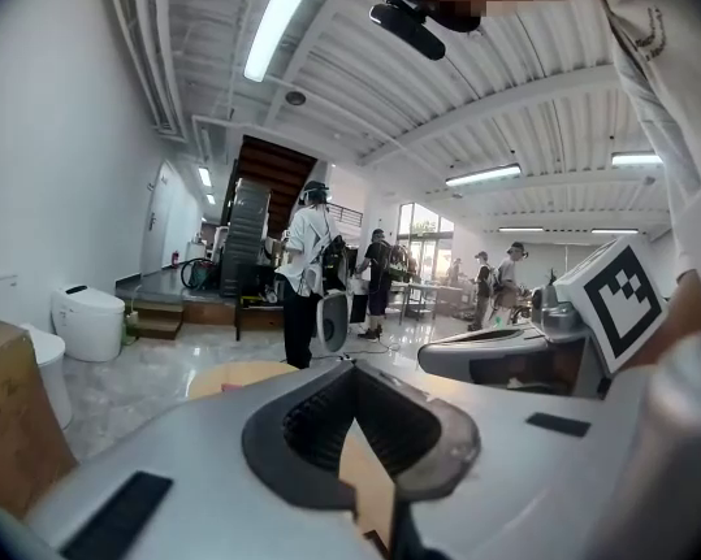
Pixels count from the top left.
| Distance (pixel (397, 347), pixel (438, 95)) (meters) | 2.95 |
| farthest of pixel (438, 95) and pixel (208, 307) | pixel (208, 307) |
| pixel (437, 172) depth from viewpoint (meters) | 2.81 |
